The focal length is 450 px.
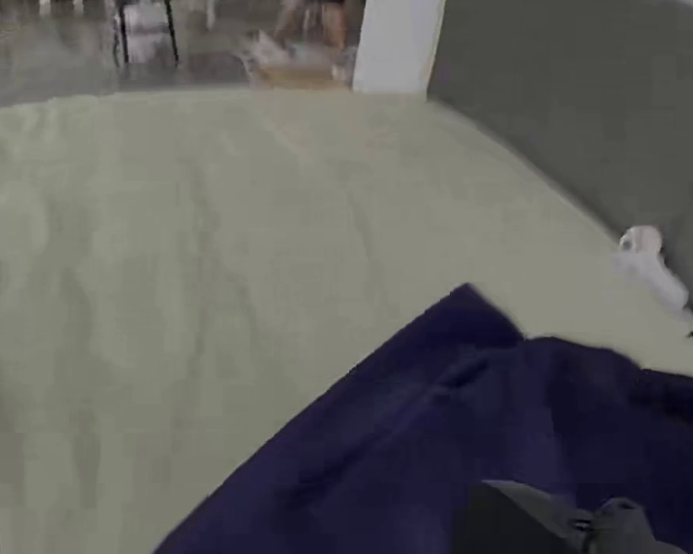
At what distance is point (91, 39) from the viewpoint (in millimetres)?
2886

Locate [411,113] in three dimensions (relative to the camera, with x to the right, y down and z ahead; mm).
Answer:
(132, -304, 817)

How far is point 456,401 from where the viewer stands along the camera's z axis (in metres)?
0.295

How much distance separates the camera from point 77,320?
29.7cm

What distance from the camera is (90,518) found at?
19.6cm

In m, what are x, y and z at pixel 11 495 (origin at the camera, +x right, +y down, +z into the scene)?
(-0.186, 0.131, 0.187)

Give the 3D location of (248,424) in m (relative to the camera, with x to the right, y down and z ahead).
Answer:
(-0.060, 0.096, 0.273)

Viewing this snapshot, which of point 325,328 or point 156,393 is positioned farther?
point 325,328

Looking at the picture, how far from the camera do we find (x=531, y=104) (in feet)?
2.366

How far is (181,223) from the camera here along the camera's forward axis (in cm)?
41.7

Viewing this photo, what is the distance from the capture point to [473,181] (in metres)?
0.633

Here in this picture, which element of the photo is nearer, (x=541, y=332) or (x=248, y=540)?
(x=248, y=540)

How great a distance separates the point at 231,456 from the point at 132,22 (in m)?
2.836

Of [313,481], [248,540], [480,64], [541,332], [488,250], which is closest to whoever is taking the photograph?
[248,540]

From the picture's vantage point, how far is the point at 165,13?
90.20 inches

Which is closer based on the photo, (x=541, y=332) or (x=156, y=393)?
(x=156, y=393)

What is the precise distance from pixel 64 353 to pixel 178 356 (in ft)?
0.282

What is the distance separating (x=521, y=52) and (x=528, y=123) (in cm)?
12.7

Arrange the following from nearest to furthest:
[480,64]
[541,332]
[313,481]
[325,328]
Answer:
[313,481], [325,328], [541,332], [480,64]

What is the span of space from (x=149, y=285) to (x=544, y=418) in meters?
0.323

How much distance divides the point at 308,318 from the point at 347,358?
0.047 meters

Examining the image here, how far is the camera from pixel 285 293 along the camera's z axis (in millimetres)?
375

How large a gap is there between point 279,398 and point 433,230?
28.7 centimetres
